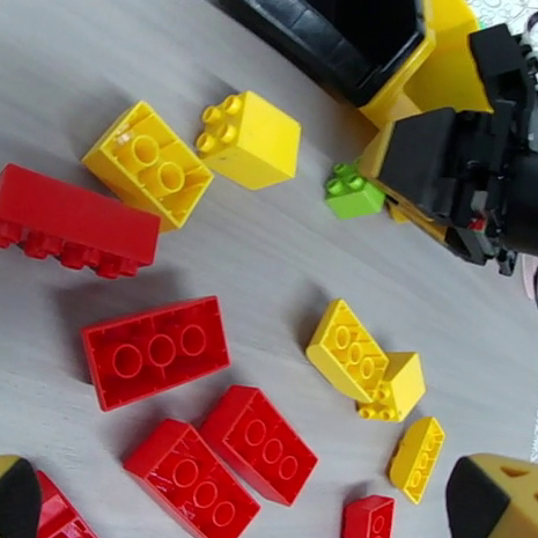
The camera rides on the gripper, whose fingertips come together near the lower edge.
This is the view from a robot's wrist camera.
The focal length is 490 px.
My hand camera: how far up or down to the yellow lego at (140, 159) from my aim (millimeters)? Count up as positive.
31

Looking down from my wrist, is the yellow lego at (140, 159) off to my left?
Yes

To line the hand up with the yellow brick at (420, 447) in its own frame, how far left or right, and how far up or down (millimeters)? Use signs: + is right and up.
(144, -187)

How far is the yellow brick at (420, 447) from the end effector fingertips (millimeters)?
290

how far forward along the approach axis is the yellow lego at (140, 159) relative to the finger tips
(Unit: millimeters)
144

